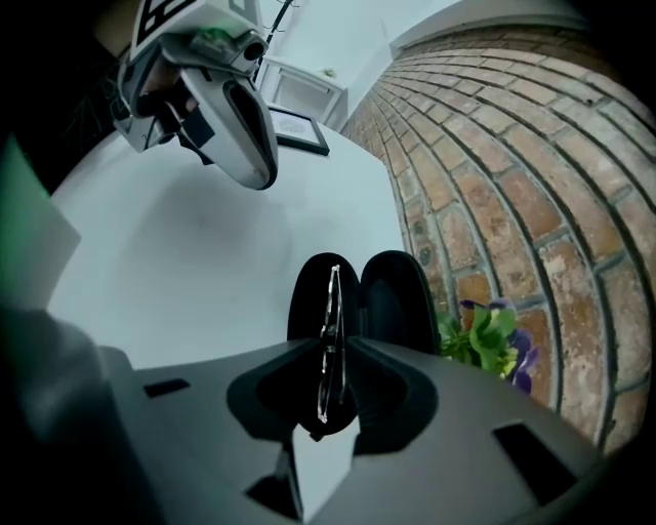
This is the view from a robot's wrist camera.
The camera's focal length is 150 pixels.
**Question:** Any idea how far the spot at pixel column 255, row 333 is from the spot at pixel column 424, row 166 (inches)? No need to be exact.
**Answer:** Roughly 17 in

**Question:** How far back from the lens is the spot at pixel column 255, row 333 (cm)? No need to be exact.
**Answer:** Roughly 12 cm

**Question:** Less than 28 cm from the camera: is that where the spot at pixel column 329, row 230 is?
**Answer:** Yes

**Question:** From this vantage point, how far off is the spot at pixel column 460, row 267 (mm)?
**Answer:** Roughly 178 mm

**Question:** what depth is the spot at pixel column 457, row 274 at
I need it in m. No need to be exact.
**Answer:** Roughly 0.18 m

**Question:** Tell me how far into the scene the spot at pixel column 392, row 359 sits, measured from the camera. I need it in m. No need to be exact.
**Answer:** Roughly 0.06 m

